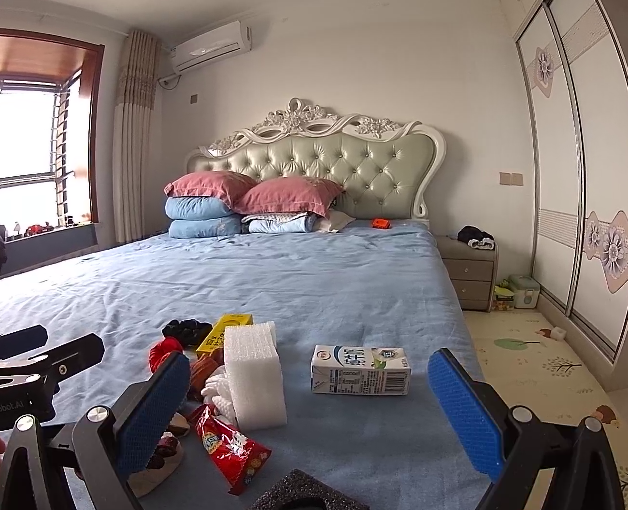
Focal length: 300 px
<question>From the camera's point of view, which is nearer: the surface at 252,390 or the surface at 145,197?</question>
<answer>the surface at 252,390</answer>
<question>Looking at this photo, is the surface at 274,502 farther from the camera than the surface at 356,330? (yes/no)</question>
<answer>no</answer>
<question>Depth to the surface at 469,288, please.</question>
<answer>65.6 in</answer>
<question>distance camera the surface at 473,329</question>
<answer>57.3 in</answer>
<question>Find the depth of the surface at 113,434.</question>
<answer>2.2 in</answer>
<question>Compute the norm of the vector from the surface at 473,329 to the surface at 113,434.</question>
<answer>68.0 in</answer>
